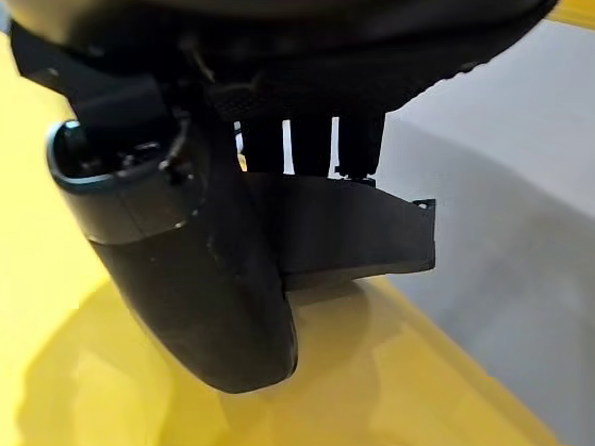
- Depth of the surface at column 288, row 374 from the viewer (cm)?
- 8.1 cm
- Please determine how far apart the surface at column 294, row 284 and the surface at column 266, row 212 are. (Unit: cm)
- 2.4 cm
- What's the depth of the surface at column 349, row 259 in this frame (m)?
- 0.119 m
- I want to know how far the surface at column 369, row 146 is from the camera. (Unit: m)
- 0.138 m
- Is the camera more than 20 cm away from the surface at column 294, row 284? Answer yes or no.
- No
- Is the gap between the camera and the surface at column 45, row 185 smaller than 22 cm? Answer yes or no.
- Yes
